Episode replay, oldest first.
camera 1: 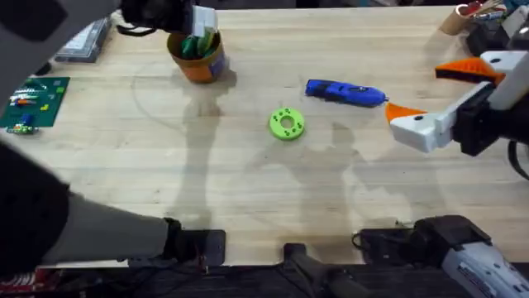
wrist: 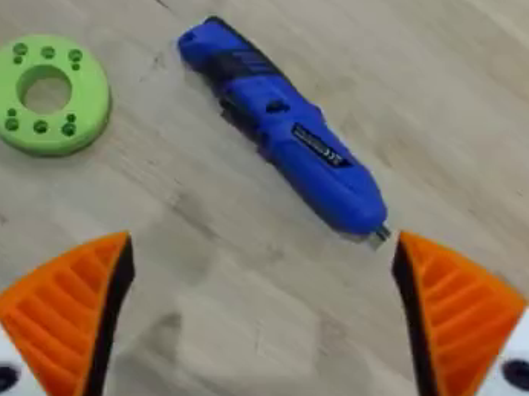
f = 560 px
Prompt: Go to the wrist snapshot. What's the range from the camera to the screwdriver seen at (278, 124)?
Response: about 405mm

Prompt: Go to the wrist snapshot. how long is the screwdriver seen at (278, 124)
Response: about 217mm

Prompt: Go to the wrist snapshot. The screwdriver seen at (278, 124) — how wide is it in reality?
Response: about 54mm

